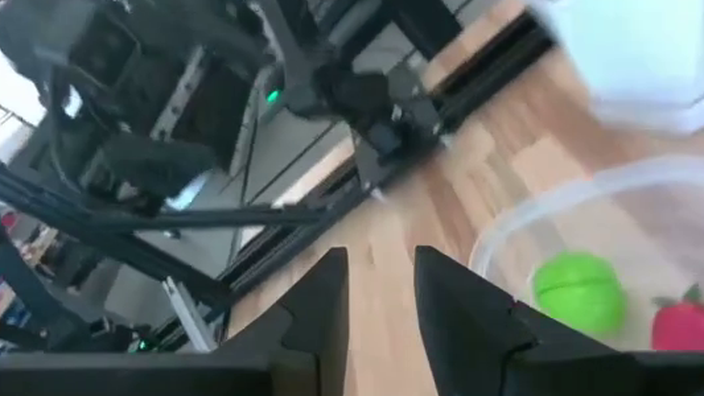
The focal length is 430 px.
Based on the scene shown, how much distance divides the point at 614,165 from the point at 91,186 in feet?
1.236

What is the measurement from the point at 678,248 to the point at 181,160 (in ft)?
1.042

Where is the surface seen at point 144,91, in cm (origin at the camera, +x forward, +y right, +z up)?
(29.5, -14.6, 7.5)

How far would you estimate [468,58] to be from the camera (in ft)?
1.783

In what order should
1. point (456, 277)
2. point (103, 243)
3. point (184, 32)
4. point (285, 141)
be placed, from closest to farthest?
point (456, 277) → point (184, 32) → point (103, 243) → point (285, 141)

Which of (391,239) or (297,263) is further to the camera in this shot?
(297,263)

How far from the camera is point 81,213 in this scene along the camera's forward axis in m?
0.534

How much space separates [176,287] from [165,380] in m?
0.626

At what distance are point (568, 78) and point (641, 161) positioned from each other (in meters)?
0.137

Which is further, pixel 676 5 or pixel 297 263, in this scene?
pixel 297 263

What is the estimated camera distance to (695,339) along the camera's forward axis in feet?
0.692

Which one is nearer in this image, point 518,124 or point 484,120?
point 518,124

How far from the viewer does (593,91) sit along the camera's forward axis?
32.6cm

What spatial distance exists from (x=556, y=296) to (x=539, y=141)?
7.39 inches

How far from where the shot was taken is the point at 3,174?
0.494 m

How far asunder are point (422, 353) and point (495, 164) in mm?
193

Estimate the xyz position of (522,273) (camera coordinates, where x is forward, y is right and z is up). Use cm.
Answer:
(33.6, 13.2, -5.9)

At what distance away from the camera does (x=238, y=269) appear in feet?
2.172

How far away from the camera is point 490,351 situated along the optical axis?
6.4 cm

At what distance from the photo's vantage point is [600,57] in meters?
0.284

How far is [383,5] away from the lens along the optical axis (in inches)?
31.69

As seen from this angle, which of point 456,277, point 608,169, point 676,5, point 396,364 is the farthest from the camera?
point 396,364

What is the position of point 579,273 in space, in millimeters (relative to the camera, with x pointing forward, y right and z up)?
(255, 134, -45)
